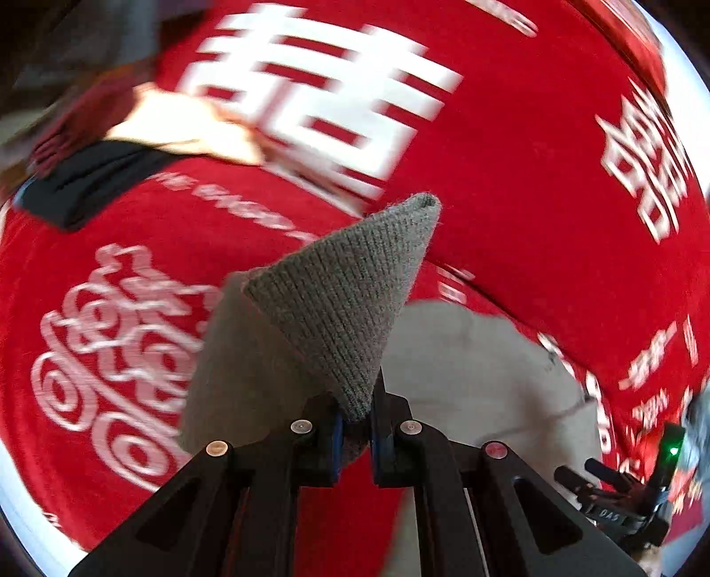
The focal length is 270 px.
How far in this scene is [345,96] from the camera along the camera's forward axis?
279 mm

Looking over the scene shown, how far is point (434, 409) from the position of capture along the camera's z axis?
0.23m

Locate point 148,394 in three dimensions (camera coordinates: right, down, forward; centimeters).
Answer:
(-15.4, 6.9, 15.1)

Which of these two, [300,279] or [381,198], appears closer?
[300,279]

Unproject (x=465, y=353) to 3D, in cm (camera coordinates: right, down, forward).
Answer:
(12.8, 6.1, 30.0)

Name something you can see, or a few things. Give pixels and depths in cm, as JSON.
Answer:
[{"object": "grey knit garment", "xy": [346, 302], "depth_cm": 8.2}]

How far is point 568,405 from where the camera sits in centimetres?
33.1

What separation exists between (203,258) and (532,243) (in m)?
0.41

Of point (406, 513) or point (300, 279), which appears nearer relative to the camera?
point (300, 279)

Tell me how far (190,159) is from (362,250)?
0.36 meters

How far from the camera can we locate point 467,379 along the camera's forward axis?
0.28 m

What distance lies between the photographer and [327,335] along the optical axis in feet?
0.27

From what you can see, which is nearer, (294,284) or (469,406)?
(294,284)

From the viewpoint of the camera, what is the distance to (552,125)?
0.23 metres

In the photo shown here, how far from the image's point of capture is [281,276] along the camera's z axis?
3.00 inches

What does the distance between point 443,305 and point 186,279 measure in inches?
11.53

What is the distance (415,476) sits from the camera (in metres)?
0.06
